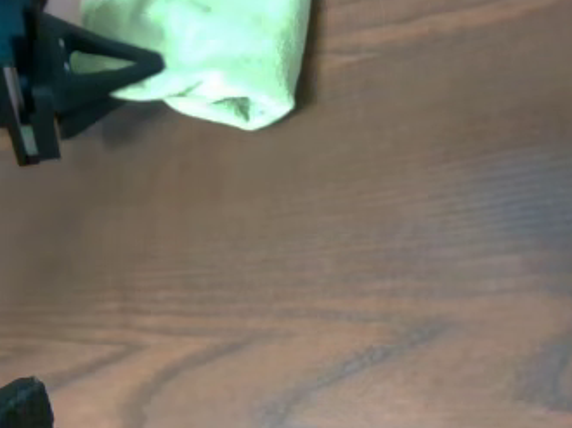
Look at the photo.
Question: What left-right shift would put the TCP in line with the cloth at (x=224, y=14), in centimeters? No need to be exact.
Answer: 6 left

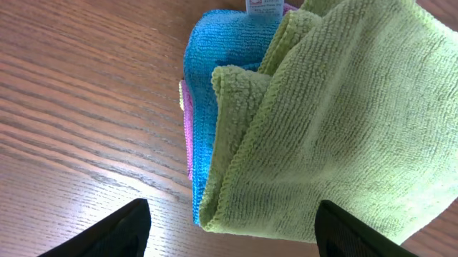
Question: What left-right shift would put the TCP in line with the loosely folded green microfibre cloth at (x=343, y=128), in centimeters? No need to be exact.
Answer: 5 right

